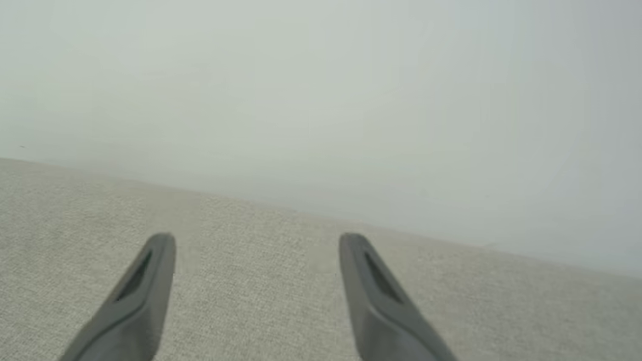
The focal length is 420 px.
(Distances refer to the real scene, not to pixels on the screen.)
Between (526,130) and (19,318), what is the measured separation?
491 millimetres

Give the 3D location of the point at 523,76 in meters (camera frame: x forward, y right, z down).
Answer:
(0.456, 0.198, -0.102)

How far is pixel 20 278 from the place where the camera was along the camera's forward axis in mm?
265

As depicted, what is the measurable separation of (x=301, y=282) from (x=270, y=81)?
11.82 inches

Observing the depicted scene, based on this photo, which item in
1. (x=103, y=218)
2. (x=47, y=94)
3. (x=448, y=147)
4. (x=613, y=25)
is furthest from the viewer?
(x=47, y=94)

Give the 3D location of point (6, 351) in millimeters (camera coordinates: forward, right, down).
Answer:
(208, -184, 100)

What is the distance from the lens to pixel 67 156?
2.139ft

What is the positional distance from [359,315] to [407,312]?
1.0 cm

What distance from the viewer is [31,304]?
0.799 ft

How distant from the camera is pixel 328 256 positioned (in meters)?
0.327

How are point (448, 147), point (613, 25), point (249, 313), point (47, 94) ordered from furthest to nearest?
point (47, 94) > point (448, 147) > point (613, 25) > point (249, 313)

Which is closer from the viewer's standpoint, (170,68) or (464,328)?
(464,328)

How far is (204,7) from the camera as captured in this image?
502mm

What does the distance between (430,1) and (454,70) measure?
0.241 feet

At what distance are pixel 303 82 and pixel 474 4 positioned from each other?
0.188m

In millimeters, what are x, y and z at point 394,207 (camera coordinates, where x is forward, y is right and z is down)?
(544, 90, 35)

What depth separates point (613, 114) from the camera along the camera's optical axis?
0.450m

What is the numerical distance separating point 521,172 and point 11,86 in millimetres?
753

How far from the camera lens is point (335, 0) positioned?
1.534 ft

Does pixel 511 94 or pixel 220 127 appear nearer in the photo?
pixel 511 94

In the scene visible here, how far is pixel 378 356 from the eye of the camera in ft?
0.265

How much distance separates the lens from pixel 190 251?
313 millimetres

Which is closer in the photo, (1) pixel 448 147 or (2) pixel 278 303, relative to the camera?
(2) pixel 278 303
